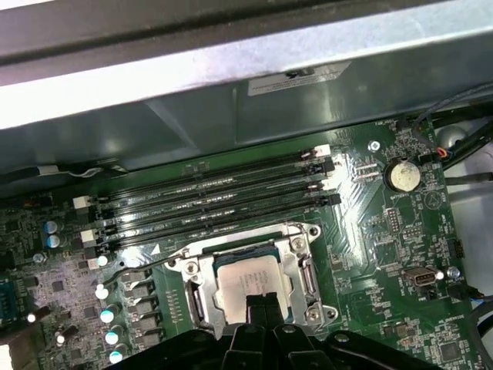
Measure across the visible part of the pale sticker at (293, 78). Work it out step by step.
Actual size: about 3.0 cm
Edges: (248, 88), (346, 68)
Size in pixels = sqrt((346 - 248)^2 + (88 - 68)^2) = 100 px
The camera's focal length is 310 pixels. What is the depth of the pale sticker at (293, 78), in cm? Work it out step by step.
Distance = focal length * actual size / size in pixels = 310 * 3.0 / 100 = 9.3 cm
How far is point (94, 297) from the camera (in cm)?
19.5
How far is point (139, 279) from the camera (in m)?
0.189
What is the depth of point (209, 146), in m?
0.173
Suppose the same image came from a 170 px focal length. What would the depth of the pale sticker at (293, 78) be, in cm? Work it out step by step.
Distance = focal length * actual size / size in pixels = 170 * 3.0 / 100 = 5.1 cm
